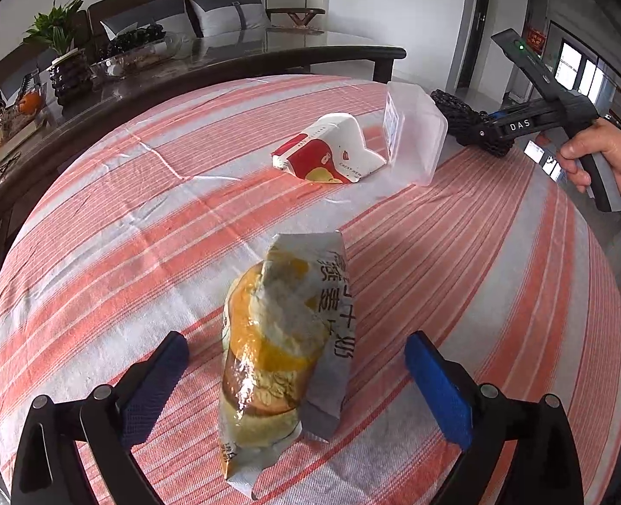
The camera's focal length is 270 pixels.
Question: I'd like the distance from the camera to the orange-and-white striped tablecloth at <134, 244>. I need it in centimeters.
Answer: Depth: 14.0 centimeters.

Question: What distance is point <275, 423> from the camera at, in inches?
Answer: Close to 2.5 inches.

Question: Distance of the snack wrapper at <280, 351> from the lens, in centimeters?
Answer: Approximately 6.9 centimeters.

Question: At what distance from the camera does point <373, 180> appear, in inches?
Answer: I'd say 7.4 inches.

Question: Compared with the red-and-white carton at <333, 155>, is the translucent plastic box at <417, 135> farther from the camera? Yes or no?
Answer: no

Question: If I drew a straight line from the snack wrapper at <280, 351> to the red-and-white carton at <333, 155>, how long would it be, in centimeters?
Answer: Around 15.3 centimeters, point to point.

